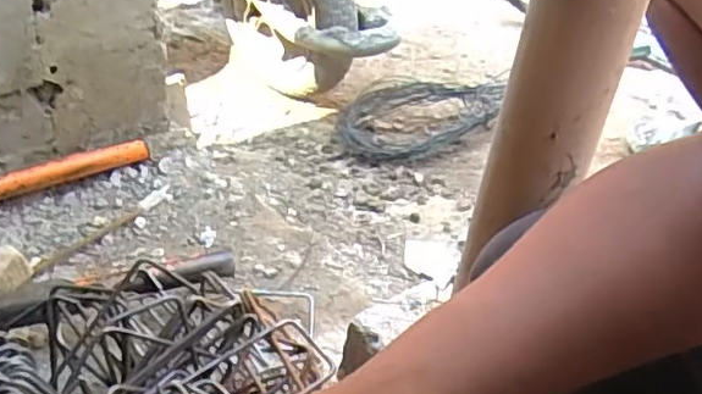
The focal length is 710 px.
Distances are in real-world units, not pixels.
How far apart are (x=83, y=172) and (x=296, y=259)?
13.13 inches

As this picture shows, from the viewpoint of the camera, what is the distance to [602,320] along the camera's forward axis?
30.6cm

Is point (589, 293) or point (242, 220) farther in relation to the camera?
point (242, 220)

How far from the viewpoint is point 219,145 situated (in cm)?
131.7

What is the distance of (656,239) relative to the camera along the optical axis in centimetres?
30.4

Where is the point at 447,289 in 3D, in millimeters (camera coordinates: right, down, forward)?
(86, 83, 633)

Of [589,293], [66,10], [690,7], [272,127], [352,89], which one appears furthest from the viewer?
[352,89]

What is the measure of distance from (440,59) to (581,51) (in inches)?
55.81

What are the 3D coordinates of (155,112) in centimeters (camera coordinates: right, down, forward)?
(-29.4, -12.7, 106.6)

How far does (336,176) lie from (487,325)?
959mm

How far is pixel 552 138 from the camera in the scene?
418 mm

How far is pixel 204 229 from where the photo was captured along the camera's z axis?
3.127 ft

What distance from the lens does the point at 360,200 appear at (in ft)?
3.899

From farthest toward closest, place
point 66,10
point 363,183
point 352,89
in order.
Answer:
point 352,89
point 363,183
point 66,10

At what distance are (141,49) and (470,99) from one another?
68.4 cm

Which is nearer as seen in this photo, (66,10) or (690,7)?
(66,10)

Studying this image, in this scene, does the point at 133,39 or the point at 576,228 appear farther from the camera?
the point at 133,39

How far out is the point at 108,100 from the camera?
3.311 ft

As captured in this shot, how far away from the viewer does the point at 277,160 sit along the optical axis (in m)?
1.257

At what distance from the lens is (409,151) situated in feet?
4.401

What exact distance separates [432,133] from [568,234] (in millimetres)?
1091

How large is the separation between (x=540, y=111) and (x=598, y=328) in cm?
15.0

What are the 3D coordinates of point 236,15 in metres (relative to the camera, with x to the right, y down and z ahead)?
(-0.241, -0.382, 1.491)
